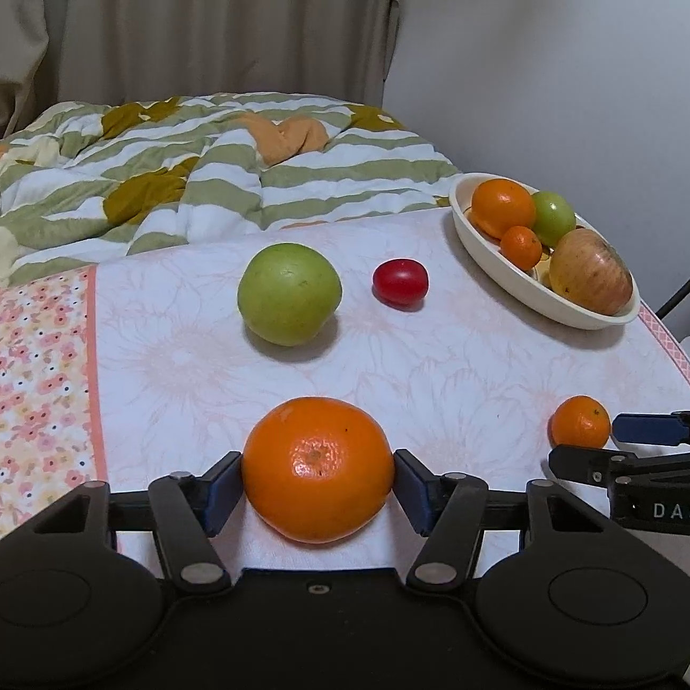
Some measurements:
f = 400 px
gripper aperture needed for the big orange at (318, 463), in meters? Digits only. 0.055
gripper aperture needed for the green apple at (289, 291), in meters? Digits only. 0.047
Tell me the distance from the viewpoint to the green apple at (289, 291). [meters] Digits only. 0.184
